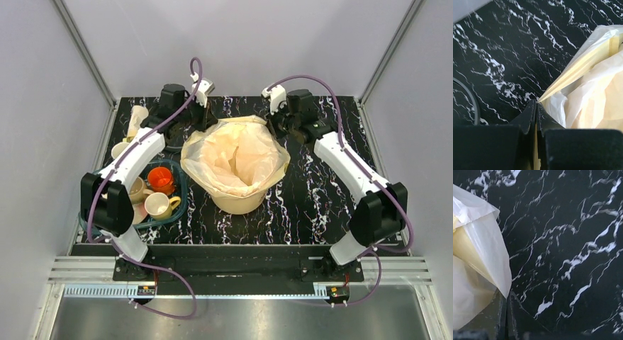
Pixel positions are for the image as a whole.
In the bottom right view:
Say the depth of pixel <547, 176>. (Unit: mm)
411 millimetres.

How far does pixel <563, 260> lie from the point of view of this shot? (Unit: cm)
38.8 centimetres.

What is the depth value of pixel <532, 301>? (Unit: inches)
14.4 inches.

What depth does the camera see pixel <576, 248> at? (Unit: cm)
39.6 centimetres.

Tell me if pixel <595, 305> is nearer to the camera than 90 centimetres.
Yes.

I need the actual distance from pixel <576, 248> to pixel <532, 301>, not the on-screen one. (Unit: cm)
12.1 centimetres.

